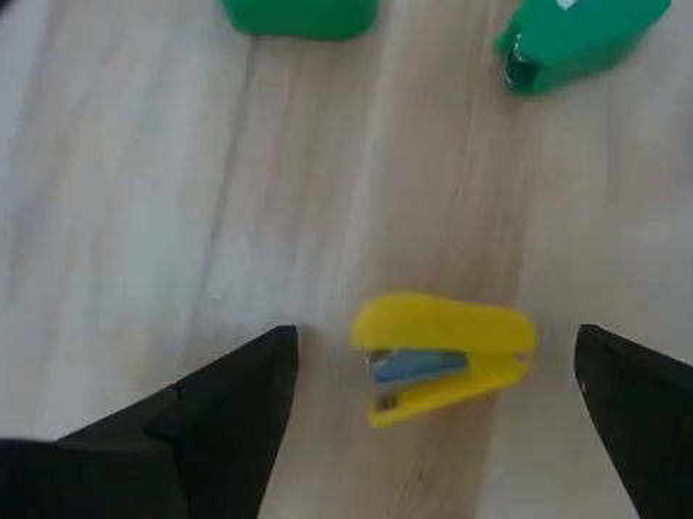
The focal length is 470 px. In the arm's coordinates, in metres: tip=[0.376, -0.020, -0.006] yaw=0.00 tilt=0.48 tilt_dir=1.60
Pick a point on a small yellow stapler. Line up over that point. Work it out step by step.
Small yellow stapler: at (441, 358)
Spot straight below the gripper: (440, 345)
Offset right in the picture ≈ 0.000 m
Offset up in the picture ≈ -0.003 m
Picture right, in the arm's axes = (cos(yaw), sin(yaw)) = (cos(0.00), sin(0.00)) = (1.000, 0.000)
Picture up, in the arm's axes = (-sin(yaw), cos(yaw)) = (0.000, 1.000)
Move = offset right × picture right + offset up × picture up = 0.000 × (1.000, 0.000) + (-0.003) × (0.000, 1.000) = (0.000, -0.003) m
Goal = tip + move = (0.376, -0.020) + (0.000, -0.003) = (0.376, -0.023) m
Distance to move = √(0.000² + (-0.003)²) = 0.003 m
Lined up before moving (within 0.02 m)? 0.003 < 0.02, so yes
